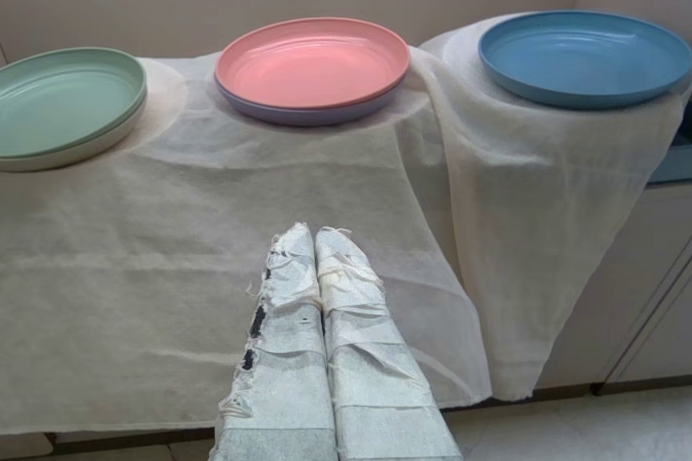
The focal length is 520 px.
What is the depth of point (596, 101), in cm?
47.3
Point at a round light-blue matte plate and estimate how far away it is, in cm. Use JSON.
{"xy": [577, 59], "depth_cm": 55.6}
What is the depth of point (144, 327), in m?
0.48
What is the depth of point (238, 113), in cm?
50.4
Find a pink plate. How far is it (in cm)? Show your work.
Location: (310, 63)
Edges: (217, 63), (408, 63)
Span in the image = 408 - 217 = 191 px
Real span ≈ 19.7 cm
Depth = focal length * real span / span in the image = 520 * 19.7 / 191 = 53.6 cm
